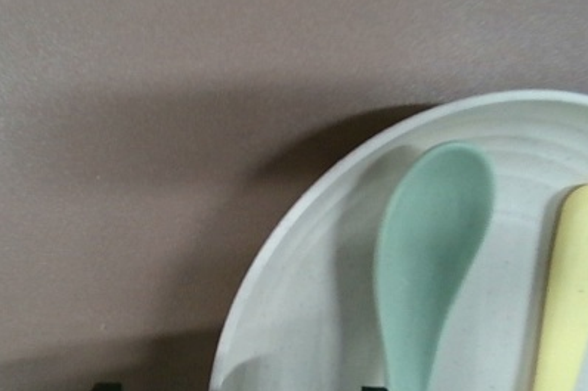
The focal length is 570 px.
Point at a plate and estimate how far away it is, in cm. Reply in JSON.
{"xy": [287, 359], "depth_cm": 18.9}
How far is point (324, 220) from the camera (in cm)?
18.3
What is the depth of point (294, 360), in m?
0.190
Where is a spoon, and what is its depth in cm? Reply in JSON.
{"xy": [427, 261], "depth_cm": 17.9}
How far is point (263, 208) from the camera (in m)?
0.184
